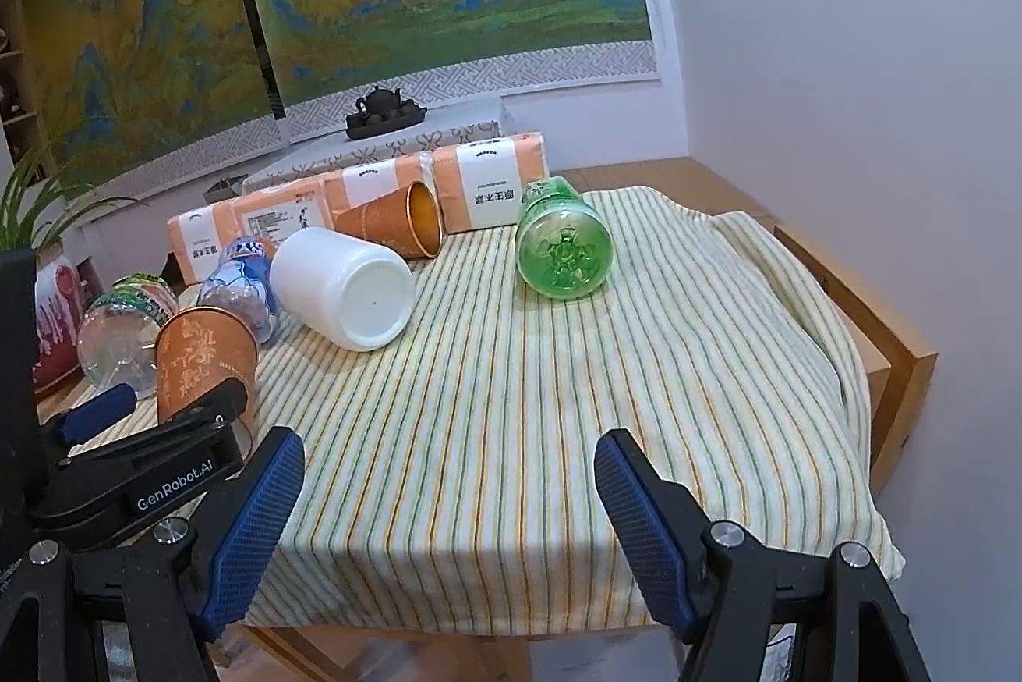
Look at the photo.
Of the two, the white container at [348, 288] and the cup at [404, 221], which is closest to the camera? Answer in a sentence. That's the white container.
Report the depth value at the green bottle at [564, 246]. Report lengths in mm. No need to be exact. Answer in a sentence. That's 310 mm.
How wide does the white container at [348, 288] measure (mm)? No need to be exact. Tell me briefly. 66 mm
